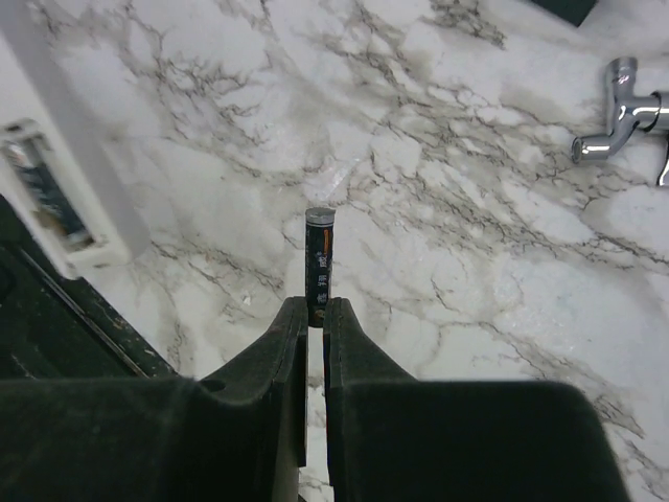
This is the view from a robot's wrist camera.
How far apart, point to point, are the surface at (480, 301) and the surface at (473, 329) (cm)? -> Roughly 2.2 cm.
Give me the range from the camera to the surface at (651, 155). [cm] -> Around 30.1 cm.
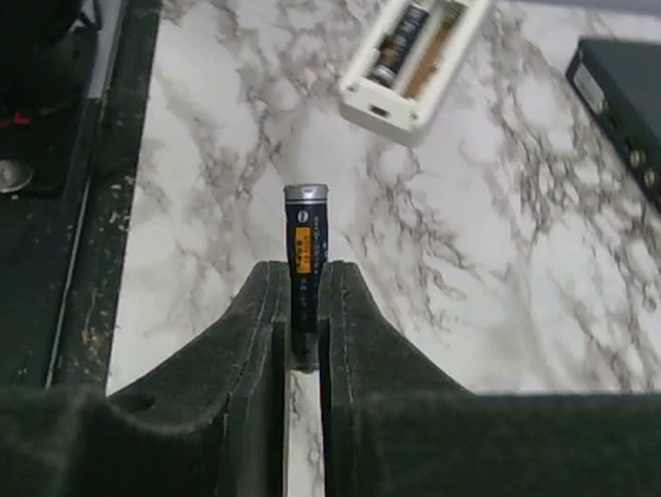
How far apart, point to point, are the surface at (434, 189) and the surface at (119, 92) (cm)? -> Roughly 26.3 cm.
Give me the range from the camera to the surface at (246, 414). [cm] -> Around 7.3 cm.
